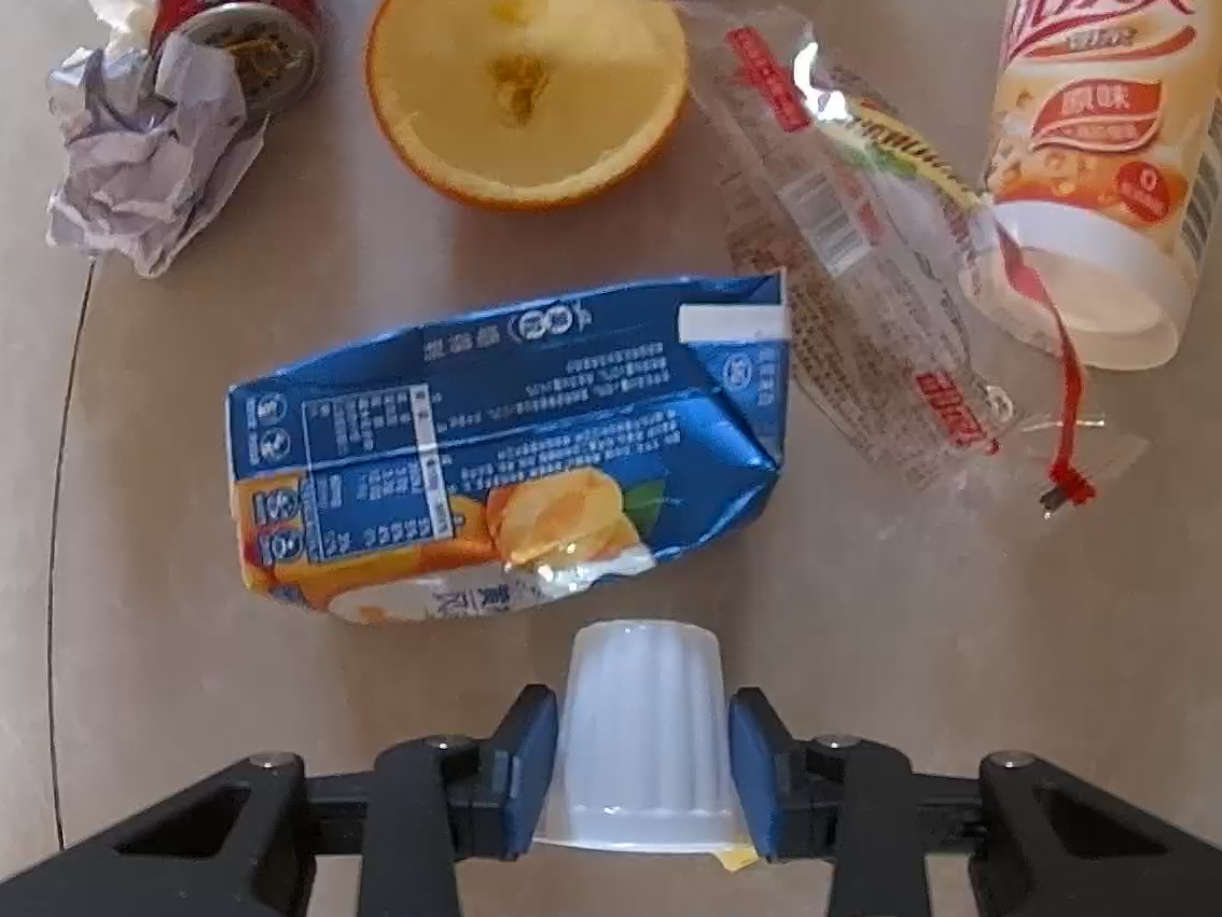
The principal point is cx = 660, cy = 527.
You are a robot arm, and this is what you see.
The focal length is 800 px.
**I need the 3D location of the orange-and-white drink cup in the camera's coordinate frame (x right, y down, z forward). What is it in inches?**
4.4, -4.6, 5.2

